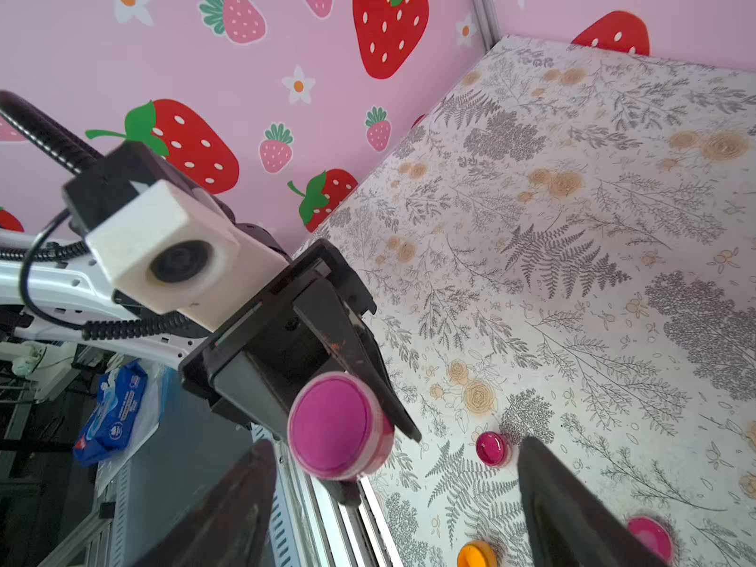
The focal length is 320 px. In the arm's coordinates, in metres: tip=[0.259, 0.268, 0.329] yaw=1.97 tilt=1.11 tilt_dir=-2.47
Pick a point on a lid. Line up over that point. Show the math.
Lid: pixel (333, 424)
Going straight down, the gripper lands at: (541, 489)
Offset right in the picture ~ -0.024 m
Offset up in the picture ~ 0.011 m
Picture right, in the arm's axes = (cos(yaw), sin(yaw)) = (cos(1.97), sin(1.97)) = (-0.389, 0.921)
Picture up, in the arm's axes = (-sin(yaw), cos(yaw)) = (-0.921, -0.389)
Move = offset right * picture right + offset up * picture up = -0.024 * (-0.389, 0.921) + 0.011 * (-0.921, -0.389) = (-0.001, -0.026) m
Target = tip + move = (0.259, 0.268) + (-0.001, -0.026) = (0.258, 0.242) m
Distance to move = sqrt((-0.001)**2 + (-0.026)**2) = 0.026 m
Already lined up (within 0.02 m)? 0.026 >= 0.02, so no
